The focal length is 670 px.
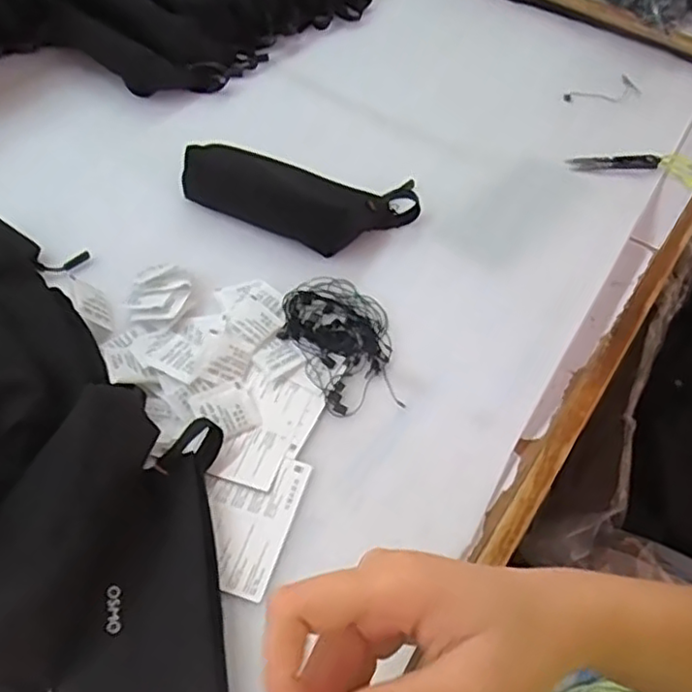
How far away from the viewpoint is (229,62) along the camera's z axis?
0.734 meters

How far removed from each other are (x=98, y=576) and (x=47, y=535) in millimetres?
39

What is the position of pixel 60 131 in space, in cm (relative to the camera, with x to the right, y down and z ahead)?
(-29.4, -22.1, 69.0)

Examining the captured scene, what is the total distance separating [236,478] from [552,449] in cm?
23.6

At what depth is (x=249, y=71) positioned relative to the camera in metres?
0.752

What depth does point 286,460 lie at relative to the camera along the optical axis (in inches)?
18.64

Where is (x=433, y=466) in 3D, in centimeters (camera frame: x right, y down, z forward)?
(6.4, 8.8, 48.4)

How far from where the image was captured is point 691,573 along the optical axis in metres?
0.623

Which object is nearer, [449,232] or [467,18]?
[449,232]

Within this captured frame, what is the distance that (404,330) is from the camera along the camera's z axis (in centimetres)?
54.8

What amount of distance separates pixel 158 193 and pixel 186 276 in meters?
0.125

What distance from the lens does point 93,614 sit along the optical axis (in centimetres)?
37.6

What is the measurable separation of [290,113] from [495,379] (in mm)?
393

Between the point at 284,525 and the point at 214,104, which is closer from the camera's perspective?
the point at 284,525

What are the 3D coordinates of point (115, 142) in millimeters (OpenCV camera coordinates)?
(-230, -203, 669)

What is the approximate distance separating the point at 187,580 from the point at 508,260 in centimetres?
38.9

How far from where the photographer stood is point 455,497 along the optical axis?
0.473 m

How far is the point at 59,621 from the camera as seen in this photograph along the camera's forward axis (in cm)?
36.0

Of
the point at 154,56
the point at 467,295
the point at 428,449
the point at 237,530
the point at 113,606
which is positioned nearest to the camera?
the point at 113,606

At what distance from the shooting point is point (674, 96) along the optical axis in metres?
0.794

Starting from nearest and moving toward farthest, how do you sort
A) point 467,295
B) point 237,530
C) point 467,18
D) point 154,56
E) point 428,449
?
point 237,530 < point 428,449 < point 467,295 < point 154,56 < point 467,18

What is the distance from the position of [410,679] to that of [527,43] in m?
0.776

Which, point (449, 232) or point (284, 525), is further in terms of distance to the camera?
point (449, 232)
